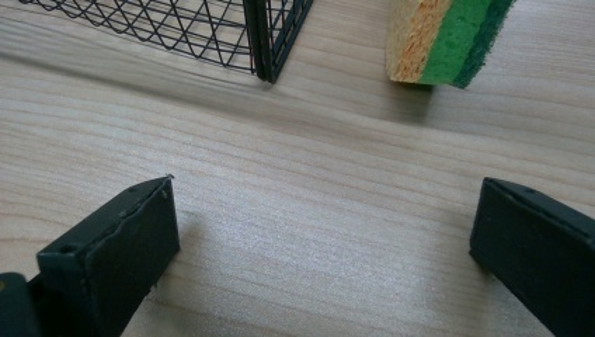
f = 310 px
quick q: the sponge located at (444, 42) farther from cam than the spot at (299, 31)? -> no
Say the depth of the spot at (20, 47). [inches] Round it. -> around 5 in
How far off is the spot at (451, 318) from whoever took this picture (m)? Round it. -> around 0.09 m
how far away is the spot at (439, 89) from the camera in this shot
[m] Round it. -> around 0.12 m
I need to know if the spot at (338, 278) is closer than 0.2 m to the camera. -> yes
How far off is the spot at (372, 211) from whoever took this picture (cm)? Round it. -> around 10 cm
